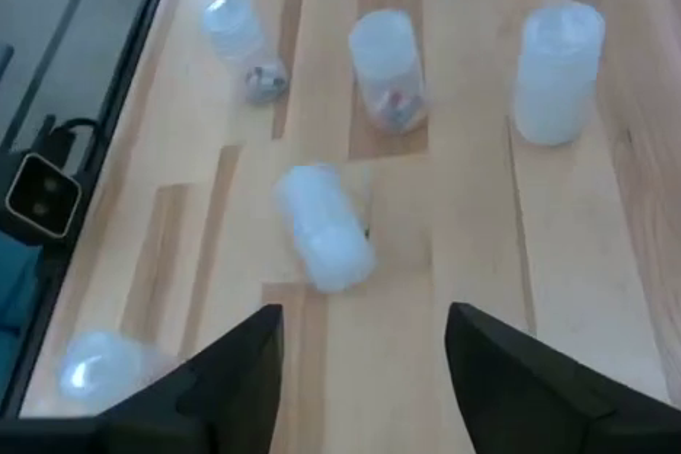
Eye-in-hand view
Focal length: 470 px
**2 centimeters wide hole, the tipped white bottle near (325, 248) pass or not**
no

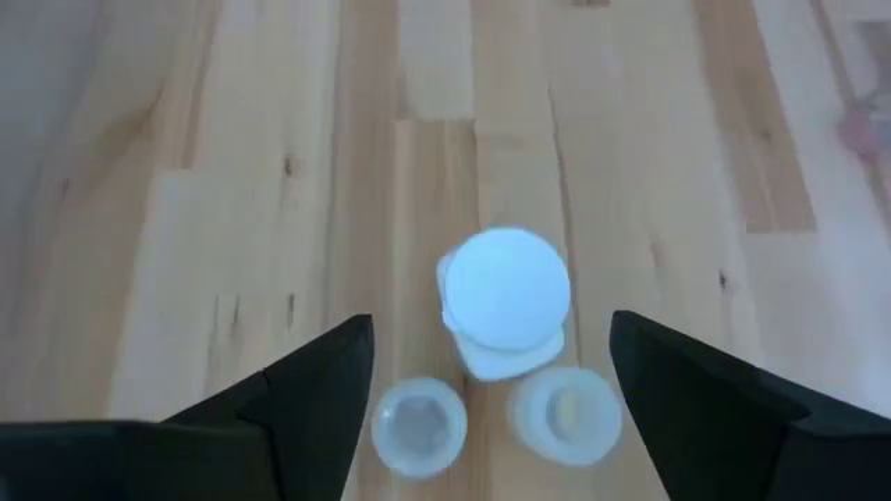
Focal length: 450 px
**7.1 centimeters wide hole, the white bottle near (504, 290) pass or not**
yes

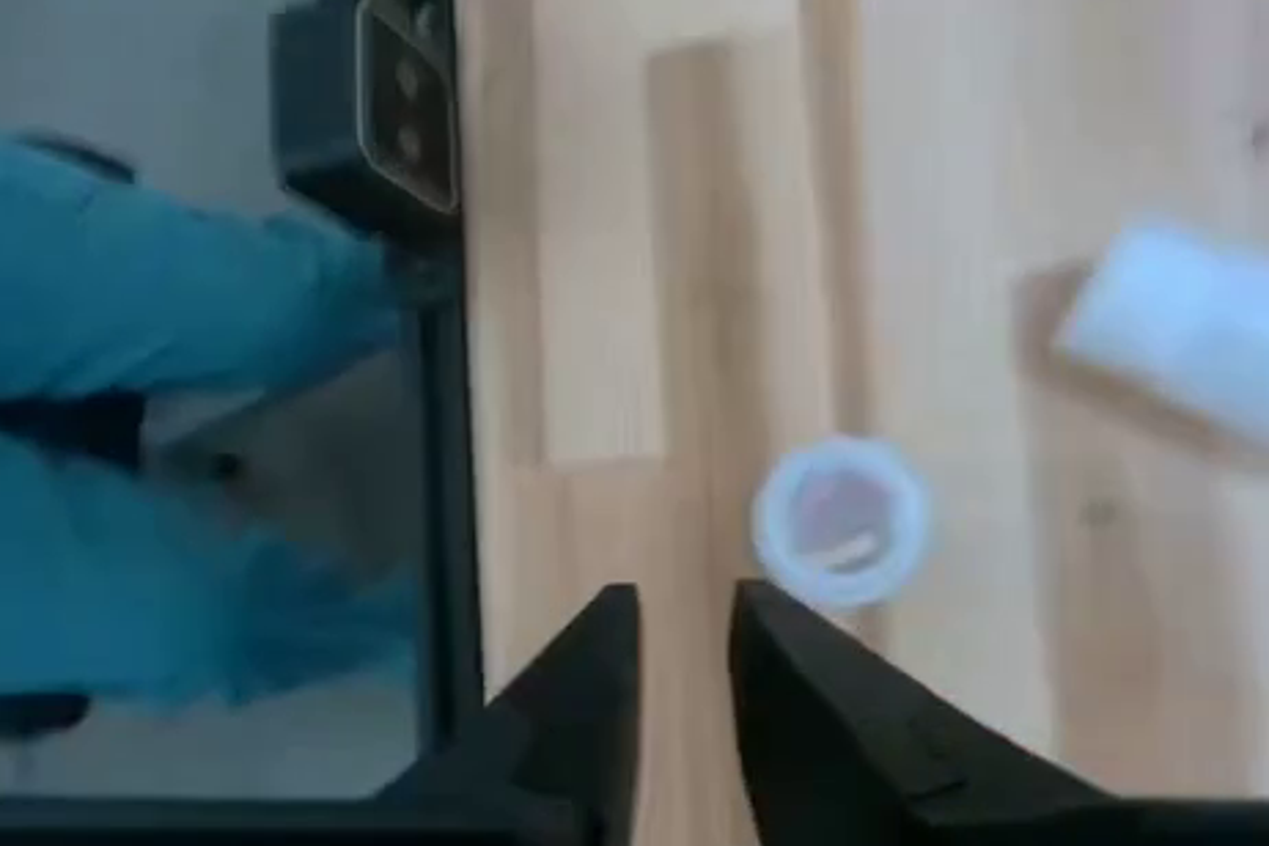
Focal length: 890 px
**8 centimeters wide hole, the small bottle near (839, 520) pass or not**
yes

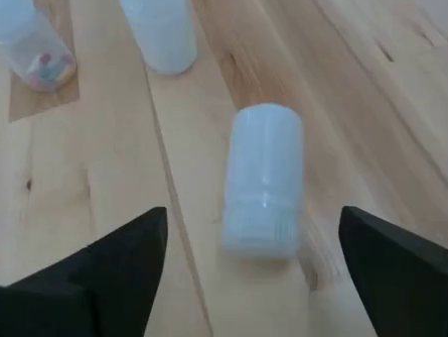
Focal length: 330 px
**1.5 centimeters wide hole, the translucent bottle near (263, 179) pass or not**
no

